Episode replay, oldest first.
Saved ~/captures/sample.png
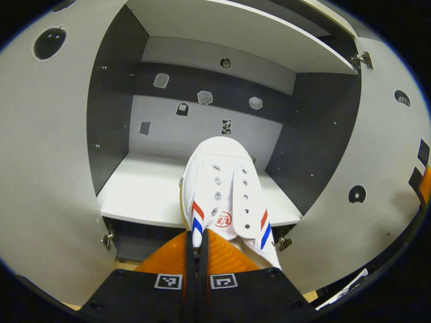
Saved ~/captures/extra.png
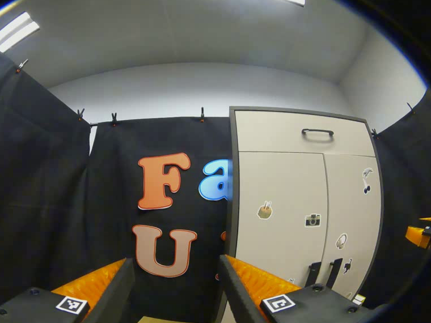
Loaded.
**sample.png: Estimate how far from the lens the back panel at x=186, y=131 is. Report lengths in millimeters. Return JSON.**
{"estimate_mm": 460}

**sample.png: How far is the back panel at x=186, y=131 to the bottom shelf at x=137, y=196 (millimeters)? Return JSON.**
{"estimate_mm": 256}

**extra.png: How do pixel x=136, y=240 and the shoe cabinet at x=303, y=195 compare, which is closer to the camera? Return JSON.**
{"estimate": "shoe cabinet at x=303, y=195"}

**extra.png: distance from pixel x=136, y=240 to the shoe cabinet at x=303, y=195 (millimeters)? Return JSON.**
{"estimate_mm": 776}

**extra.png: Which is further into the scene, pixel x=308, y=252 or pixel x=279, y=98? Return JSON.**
{"estimate": "pixel x=279, y=98"}

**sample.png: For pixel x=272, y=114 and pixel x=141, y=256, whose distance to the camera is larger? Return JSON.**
{"estimate": "pixel x=272, y=114"}

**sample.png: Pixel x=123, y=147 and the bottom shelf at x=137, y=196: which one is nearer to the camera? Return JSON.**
{"estimate": "bottom shelf at x=137, y=196"}

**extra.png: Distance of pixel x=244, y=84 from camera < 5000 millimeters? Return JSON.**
{"estimate": true}

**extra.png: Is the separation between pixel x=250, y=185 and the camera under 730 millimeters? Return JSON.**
{"estimate": true}

